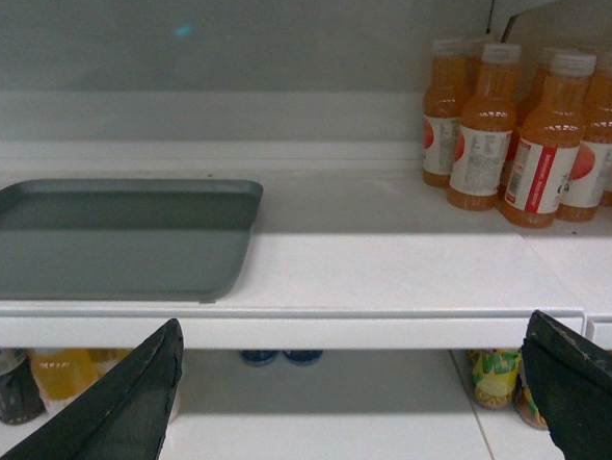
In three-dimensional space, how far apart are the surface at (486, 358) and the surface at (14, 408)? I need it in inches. 26.7 inches
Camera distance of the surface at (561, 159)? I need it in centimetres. 46.8 centimetres
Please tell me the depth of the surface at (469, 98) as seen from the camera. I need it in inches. 21.4 inches
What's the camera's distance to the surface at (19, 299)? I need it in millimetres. 385 millimetres
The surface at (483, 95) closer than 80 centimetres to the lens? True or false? true
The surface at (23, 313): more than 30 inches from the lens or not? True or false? false
